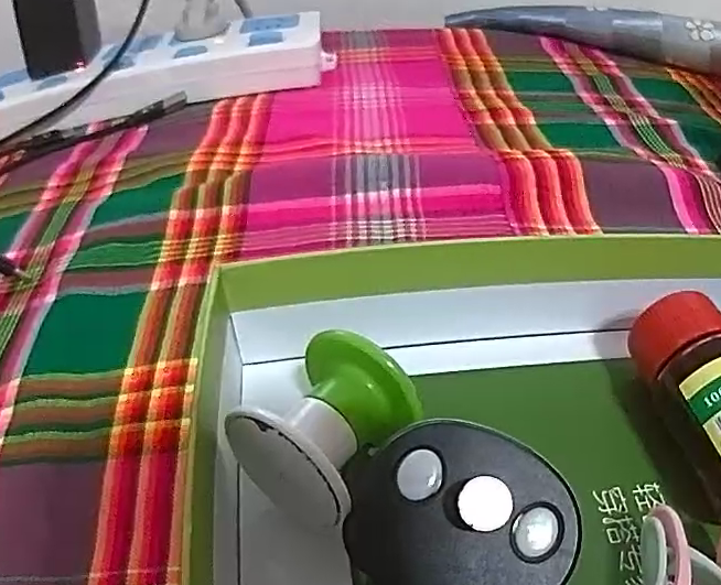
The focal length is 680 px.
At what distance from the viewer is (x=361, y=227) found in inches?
9.49

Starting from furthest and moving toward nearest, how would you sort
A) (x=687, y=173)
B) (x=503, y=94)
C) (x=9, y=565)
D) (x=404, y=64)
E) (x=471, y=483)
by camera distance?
(x=404, y=64), (x=503, y=94), (x=687, y=173), (x=9, y=565), (x=471, y=483)

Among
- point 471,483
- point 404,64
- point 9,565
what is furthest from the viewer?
point 404,64

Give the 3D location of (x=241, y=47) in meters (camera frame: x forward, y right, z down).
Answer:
(0.348, -0.067, -0.133)

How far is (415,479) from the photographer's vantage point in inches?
5.02

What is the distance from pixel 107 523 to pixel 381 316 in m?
0.09

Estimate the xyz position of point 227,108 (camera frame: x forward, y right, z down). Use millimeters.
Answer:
(341, -70, -97)

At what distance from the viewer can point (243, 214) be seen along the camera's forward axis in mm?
251

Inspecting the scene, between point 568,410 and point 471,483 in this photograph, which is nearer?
point 471,483

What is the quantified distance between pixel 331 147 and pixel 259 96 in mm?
85

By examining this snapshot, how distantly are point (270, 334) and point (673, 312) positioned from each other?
0.341 ft

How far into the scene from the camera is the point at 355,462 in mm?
136

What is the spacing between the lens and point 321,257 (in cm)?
16.9

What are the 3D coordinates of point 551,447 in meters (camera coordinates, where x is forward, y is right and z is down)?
(0.158, 0.047, 0.038)

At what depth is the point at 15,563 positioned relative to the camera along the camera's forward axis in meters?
0.14

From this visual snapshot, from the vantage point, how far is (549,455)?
0.16 m

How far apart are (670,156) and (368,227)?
152 mm

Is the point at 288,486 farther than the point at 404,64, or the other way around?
the point at 404,64

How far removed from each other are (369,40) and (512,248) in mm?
297

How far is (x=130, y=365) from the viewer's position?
19.4cm

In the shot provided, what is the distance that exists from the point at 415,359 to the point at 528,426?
0.04 meters

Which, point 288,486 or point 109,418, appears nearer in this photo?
point 288,486

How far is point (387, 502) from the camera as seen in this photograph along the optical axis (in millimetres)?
126
